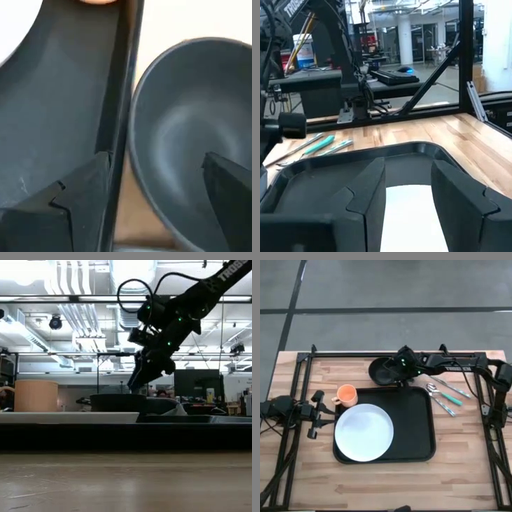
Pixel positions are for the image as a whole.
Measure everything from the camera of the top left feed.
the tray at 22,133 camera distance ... 18.9 centimeters.
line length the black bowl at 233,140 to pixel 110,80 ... 12.4 centimeters.
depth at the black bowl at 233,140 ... 19.6 centimeters.
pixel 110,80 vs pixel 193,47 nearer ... Pixel 193,47.
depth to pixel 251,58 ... 17.2 centimeters.
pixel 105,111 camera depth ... 20.6 centimeters.
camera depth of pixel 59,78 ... 20.9 centimeters.
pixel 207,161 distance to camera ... 9.8 centimeters.
